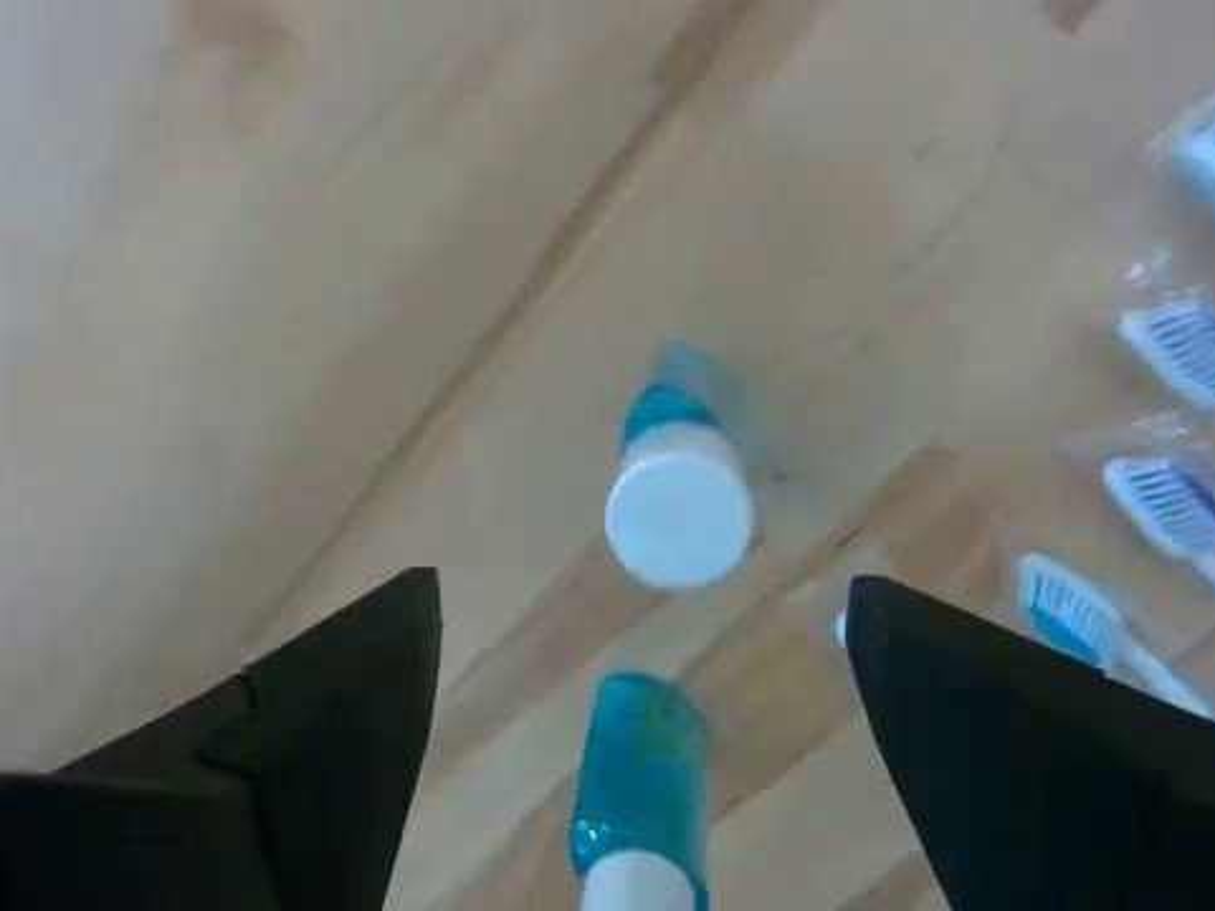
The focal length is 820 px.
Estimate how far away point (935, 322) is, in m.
0.198
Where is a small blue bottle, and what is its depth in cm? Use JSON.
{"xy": [641, 793], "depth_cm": 18.9}
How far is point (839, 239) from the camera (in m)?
0.196
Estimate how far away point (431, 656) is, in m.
0.104
